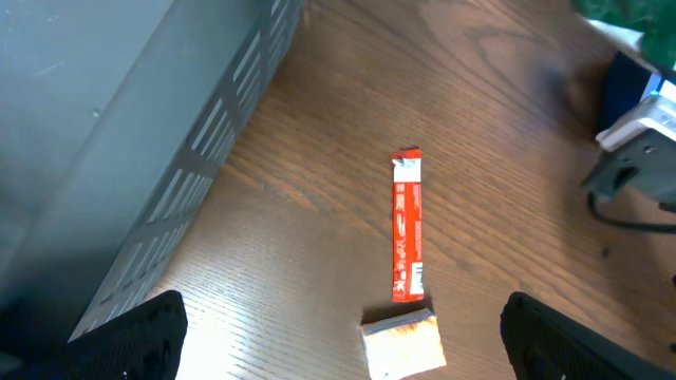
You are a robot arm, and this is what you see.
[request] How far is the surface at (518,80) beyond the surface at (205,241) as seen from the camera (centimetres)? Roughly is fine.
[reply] 7 cm
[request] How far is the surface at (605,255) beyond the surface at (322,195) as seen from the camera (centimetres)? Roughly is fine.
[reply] 5 cm
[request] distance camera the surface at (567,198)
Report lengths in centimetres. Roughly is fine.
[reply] 40 cm
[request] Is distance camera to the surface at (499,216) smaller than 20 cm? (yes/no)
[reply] no
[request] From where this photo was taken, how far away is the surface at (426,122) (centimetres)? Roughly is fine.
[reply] 37 cm
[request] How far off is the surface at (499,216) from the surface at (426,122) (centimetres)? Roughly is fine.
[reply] 13 cm
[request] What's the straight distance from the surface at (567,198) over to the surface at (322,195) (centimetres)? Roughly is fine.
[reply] 29 cm
